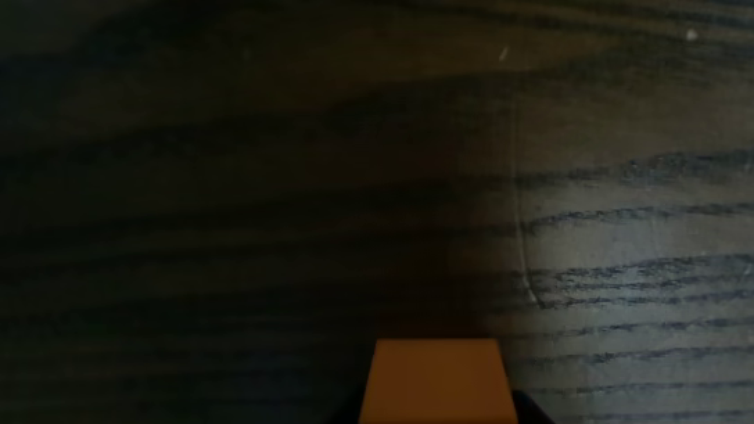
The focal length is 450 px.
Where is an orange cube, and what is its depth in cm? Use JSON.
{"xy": [438, 417], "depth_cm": 7.3}
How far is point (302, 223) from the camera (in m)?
0.089
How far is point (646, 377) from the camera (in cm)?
10.0
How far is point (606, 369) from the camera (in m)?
0.100
